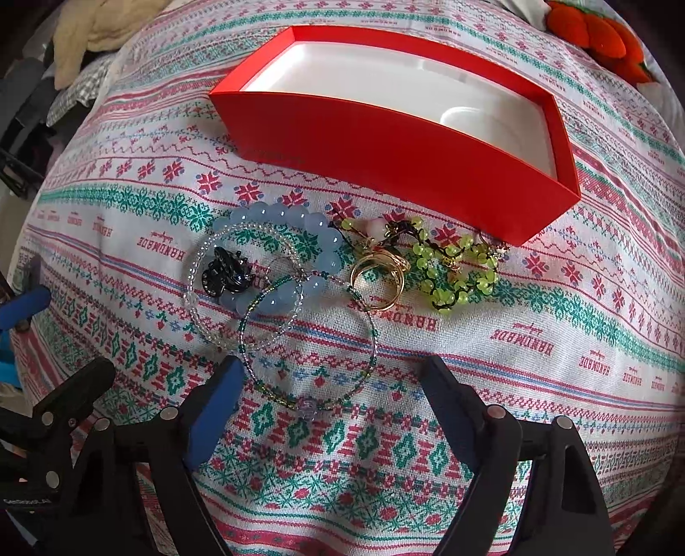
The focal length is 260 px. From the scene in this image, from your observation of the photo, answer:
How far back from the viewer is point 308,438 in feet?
0.33

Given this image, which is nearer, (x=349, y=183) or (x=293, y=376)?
(x=293, y=376)

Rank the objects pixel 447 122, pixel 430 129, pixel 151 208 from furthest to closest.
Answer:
pixel 151 208, pixel 447 122, pixel 430 129

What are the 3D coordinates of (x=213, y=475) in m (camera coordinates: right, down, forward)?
(-0.060, 0.092, 0.095)

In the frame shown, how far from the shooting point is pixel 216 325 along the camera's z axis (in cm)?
12.4

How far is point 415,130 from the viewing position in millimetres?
85

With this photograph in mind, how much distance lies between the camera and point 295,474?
0.304ft

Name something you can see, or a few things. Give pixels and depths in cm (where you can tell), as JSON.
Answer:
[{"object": "black hair clip", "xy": [226, 273], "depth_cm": 11.7}, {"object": "clear bead bracelet", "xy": [201, 319]}, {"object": "thin green bead bracelet", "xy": [372, 337]}, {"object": "blue bead bracelet", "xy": [321, 233]}, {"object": "open red box", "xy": [397, 141], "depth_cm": 9.5}]

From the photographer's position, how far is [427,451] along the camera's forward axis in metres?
0.10

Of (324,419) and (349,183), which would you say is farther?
(349,183)

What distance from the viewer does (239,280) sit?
12.0 centimetres

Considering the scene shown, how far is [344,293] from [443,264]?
51mm

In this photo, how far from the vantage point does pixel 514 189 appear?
0.09m

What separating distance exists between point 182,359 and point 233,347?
0.03 m

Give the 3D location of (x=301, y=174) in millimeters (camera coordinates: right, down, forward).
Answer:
(-20, -67, 143)

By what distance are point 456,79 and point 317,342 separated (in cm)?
17.2

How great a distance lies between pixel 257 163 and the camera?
0.15 m

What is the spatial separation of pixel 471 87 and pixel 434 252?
0.11 m
